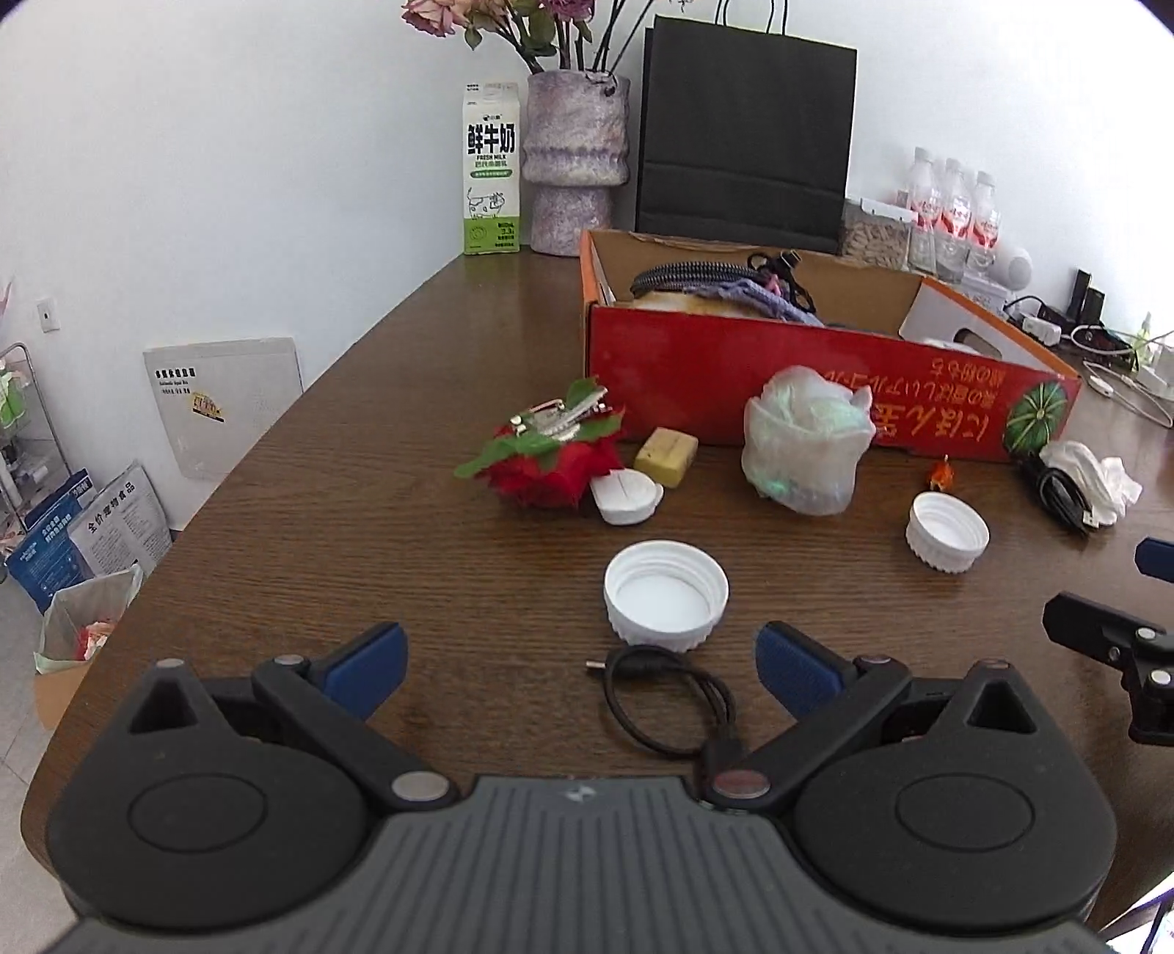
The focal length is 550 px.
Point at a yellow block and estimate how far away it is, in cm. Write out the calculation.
Position in the image: (665, 454)
Endpoints: (644, 442), (689, 467)
Size in the image = sqrt((689 - 644)**2 + (467 - 442)**2) = 51 px
Actual size ~ 2.5 cm
Distance = focal length * actual size / size in the image = 550 * 2.5 / 51 = 27.0 cm
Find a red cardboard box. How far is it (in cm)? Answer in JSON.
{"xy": [808, 359], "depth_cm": 24.3}
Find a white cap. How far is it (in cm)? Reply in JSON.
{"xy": [665, 594], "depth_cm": 17.9}
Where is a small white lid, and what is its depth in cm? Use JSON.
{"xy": [626, 497], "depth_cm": 22.3}
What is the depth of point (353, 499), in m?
0.237
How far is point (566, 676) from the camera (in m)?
0.167
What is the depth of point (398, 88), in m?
0.601
